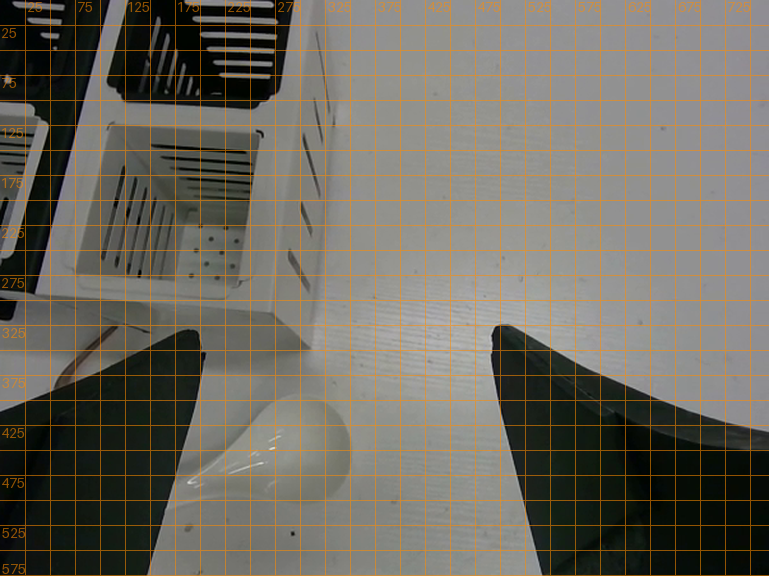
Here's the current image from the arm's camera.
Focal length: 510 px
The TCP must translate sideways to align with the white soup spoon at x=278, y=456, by 48 mm left.
